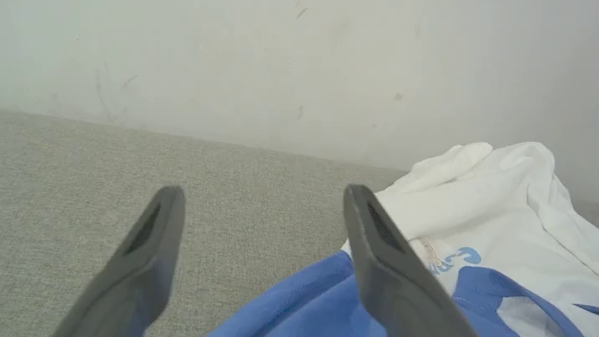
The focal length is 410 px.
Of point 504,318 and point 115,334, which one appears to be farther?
point 504,318

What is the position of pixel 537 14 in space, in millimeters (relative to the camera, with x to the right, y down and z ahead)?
(299, -194, 512)

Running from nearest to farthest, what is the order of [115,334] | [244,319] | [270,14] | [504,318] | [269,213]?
[115,334] < [244,319] < [504,318] < [269,213] < [270,14]

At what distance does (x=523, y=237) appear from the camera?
0.333 meters

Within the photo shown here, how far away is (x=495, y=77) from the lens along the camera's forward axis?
21.91 inches

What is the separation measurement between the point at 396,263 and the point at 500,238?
29.0cm

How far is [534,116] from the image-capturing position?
1.958 feet

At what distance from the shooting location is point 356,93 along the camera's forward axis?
55.0cm

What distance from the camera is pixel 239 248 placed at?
0.885 feet

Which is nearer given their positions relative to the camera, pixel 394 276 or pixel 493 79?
pixel 394 276

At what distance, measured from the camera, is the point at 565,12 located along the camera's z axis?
1.685 feet

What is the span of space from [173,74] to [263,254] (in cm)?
33.2

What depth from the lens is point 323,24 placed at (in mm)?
495

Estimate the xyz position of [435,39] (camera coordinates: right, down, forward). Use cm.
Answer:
(17.1, -16.3, 51.8)

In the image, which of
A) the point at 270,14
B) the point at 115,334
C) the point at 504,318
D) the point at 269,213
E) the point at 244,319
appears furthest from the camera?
the point at 270,14

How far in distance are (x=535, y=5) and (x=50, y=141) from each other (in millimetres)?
564

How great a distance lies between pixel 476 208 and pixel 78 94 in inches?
19.10

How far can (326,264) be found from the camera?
0.253 m

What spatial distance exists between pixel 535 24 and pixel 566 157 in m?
0.234

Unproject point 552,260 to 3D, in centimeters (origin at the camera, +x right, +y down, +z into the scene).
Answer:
(18.7, 6.8, 31.5)

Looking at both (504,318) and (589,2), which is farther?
(589,2)

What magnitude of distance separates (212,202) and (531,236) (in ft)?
0.828

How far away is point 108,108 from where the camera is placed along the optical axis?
0.530 metres
